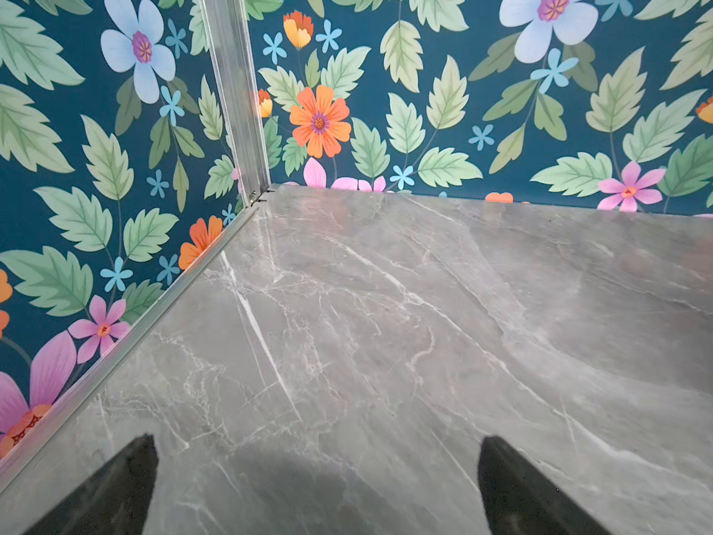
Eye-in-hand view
Is the bare table near (377, 327) at less than 0.1 meters from the camera?
(a) Yes
(b) No
Answer: b
Can you tell if point (475, 452) is closer to the camera than point (394, 342)?
(a) Yes
(b) No
Answer: a
Distance of point (64, 358) relative to the bare table near (377, 327)?
(a) 2.684 meters
(b) 1.251 meters
(c) 0.583 meters
(d) 0.272 meters
Answer: d
what is distance of point (212, 292) to the camera
(a) 0.185 meters
(b) 0.293 meters
Answer: b
Which is more close to camera, point (21, 165) or point (64, 358)?
(a) point (64, 358)
(b) point (21, 165)
Answer: b
I want the one farther from the camera, point (75, 204) or point (235, 415).
(a) point (235, 415)
(b) point (75, 204)
Answer: b
How much distance lies between point (212, 292) and point (475, 452), point to point?
(a) 0.513 meters
(b) 0.236 meters
Answer: b
